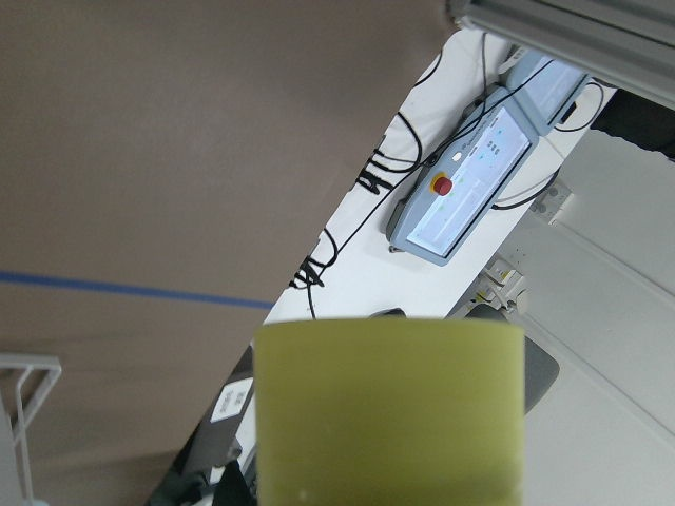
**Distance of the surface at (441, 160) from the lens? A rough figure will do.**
74 centimetres

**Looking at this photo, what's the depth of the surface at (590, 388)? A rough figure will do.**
208 centimetres

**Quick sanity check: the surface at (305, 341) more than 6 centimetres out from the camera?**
yes

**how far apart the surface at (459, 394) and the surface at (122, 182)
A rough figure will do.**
35 centimetres

